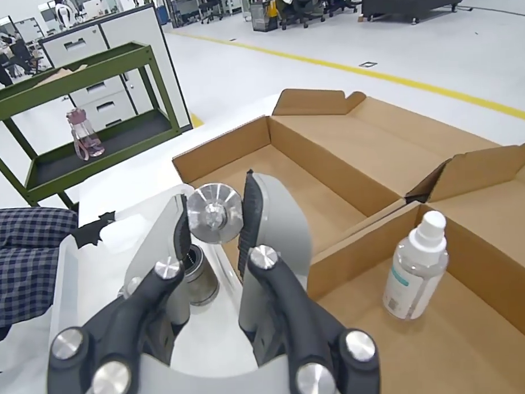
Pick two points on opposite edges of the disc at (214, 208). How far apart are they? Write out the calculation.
Physical size ~ 2.8 cm
Edge pixels: (214, 183), (216, 244)
Size in the image = sqrt((216 - 214)**2 + (244 - 183)**2) = 61 px
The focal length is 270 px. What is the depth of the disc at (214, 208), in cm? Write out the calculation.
Depth = focal length * physical size / size in the image = 270 * 2.8 / 61 = 12.4 cm
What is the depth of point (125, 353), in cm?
6.3
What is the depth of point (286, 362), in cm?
6.3
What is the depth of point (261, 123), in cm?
55.0
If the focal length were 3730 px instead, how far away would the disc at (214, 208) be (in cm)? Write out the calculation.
Depth = focal length * physical size / size in the image = 3730 * 2.8 / 61 = 171.2 cm
